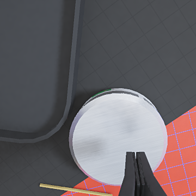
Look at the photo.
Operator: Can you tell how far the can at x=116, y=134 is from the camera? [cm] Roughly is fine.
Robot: Estimated at 18cm.
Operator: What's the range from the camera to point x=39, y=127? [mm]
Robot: Maybe 218mm.
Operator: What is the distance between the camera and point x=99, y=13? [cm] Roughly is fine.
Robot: Close to 19cm.
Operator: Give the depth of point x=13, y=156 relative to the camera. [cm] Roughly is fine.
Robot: Somewhere near 23cm.
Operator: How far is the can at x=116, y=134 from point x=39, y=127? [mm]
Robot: Around 83mm.
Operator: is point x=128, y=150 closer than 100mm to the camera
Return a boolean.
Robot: False
